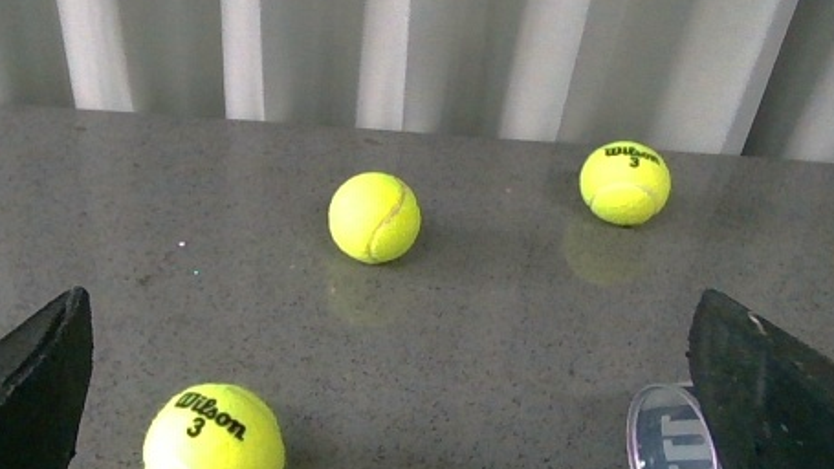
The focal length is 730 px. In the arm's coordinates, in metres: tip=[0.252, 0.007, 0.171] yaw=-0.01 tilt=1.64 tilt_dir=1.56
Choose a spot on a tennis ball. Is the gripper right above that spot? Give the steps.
Tennis ball: at (215, 457)
Going straight down, the gripper lands: below the image
Gap right in the image ≈ -0.050 m
Gap up in the image ≈ 0.157 m
Image right, in the arm's axes = (cos(yaw), sin(yaw)) = (cos(-0.01), sin(-0.01)) = (1.000, -0.010)
Image up, in the arm's axes = (-sin(yaw), cos(yaw)) = (0.010, 1.000)
Move = gap right × image right + gap up × image up = -0.050 × (1.000, -0.010) + 0.157 × (0.010, 1.000) = (-0.048, 0.158) m
New position = tip + move = (0.252, 0.007) + (-0.048, 0.158) = (0.204, 0.165) m
Distance to move = √((-0.048)² + 0.158²) = 0.165 m
Lined up (within 0.02 m)? 0.165 ≥ 0.02, so no
